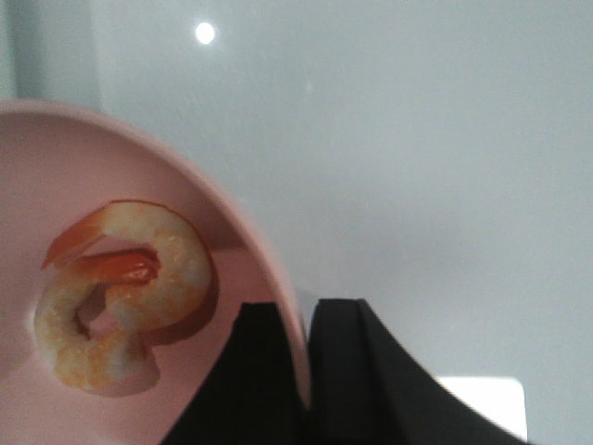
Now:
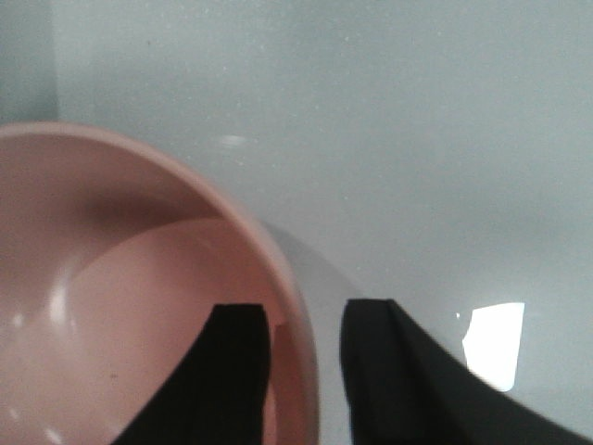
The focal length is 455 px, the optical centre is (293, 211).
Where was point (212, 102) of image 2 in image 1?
[224, 149]
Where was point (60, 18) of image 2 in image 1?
[103, 100]
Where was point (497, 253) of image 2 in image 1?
[454, 237]
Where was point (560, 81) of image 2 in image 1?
[476, 108]
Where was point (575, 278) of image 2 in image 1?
[516, 249]
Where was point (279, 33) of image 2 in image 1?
[271, 95]
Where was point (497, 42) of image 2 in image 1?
[427, 86]
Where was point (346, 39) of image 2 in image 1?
[321, 95]
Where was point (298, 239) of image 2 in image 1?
[300, 247]
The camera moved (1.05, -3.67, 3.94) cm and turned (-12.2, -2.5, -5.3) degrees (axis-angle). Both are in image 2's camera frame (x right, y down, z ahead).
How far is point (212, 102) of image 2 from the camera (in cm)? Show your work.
Match in image 1: (224, 149)
Lens distortion: small
Corrected for the turn = (224, 149) rotated by (12.2, 2.5, 5.3) degrees = (252, 41)
Shift in y = 41 − 102 = -61 px
Pixels from centre = 41 − 211 = -170 px
Depth = (focal length × move down − pixels from centre × move ahead) ÷ shift = (455 × (-3.67) − (-170) × 3.94) ÷ (-61) = (-1669.85 − (-669.8)) ÷ (-61) = -1000.05 ÷ (-61) = 16.4 cm
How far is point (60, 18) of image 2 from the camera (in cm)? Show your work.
Match in image 1: (103, 100)
Lens distortion: small
Corrected for the turn = (103, 100) rotated by (12.2, 2.5, 5.3) degrees = (128, -25)
Shift in x = 128 − 60 = 68 px
Pixels from centre = 128 − 293 = -165 px
Depth = (focal length × move right − pixels from centre × move ahead) ÷ shift = (455 × 1.05 − (-165) × 3.94) ÷ 68 = (477.75 − (-650.1)) ÷ 68 = 1127.85 ÷ 68 = 16.6 cm
